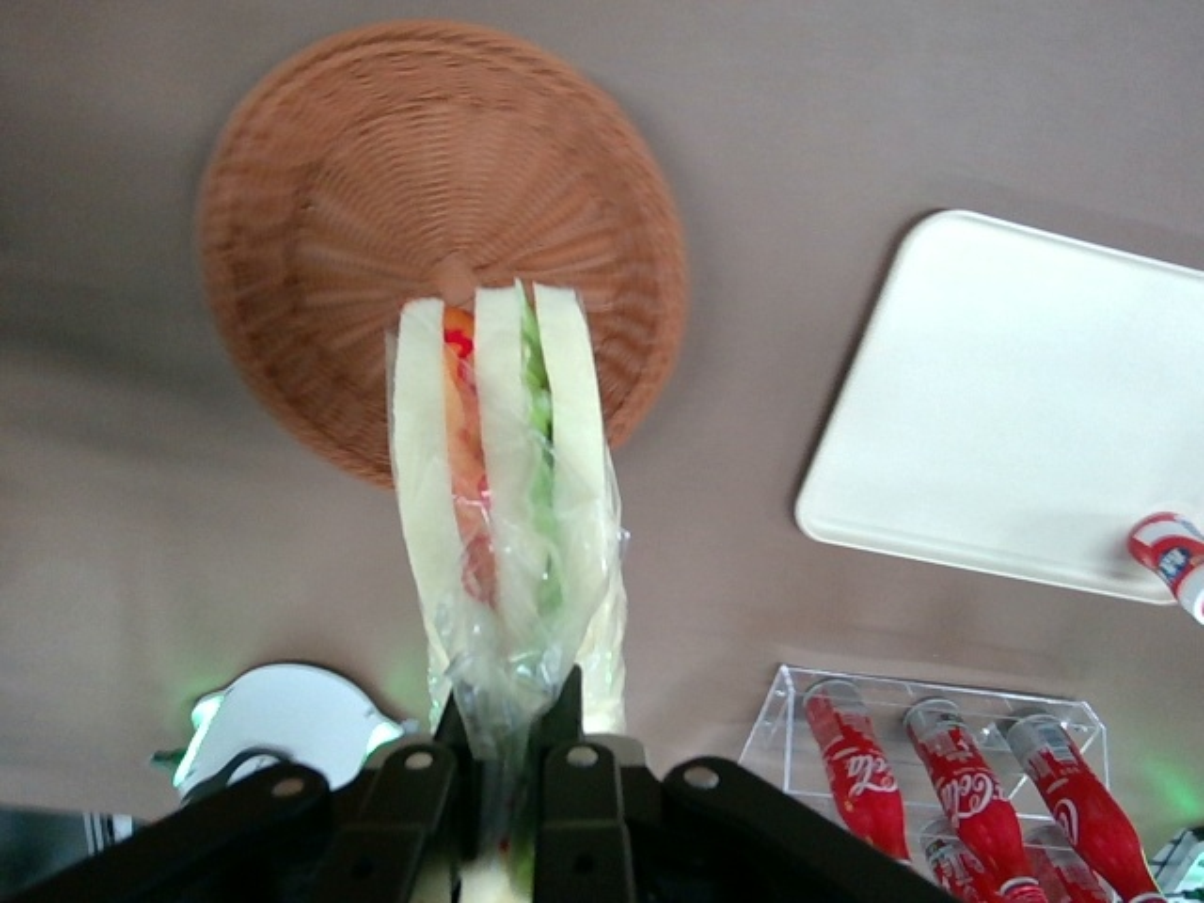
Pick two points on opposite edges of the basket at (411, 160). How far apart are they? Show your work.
Actual size ≈ 28.2 cm
Edge pixels: (208, 286), (671, 204)
Size in pixels = √((671 − 208)² + (286 − 204)²) = 470 px
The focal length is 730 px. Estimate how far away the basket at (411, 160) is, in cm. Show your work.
Depth = focal length × actual size ÷ size in pixels = 730 × 28.2 ÷ 470 = 43.8 cm
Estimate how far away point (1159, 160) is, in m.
0.469
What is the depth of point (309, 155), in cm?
43.9
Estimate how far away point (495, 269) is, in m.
0.478
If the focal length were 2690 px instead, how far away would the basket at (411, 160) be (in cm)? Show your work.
Depth = focal length × actual size ÷ size in pixels = 2690 × 28.2 ÷ 470 = 161.4 cm
